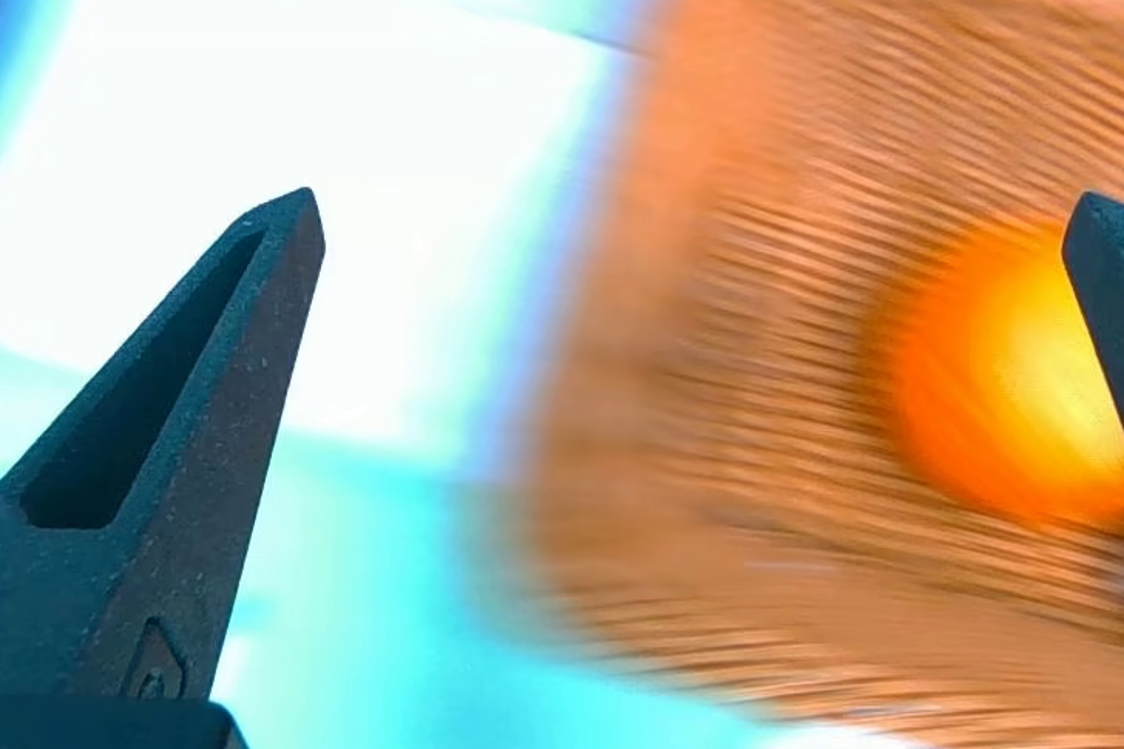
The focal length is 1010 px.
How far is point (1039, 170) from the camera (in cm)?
30.6
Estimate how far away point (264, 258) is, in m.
0.110
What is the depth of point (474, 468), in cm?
31.7
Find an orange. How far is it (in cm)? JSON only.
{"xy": [1010, 431], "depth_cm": 24.3}
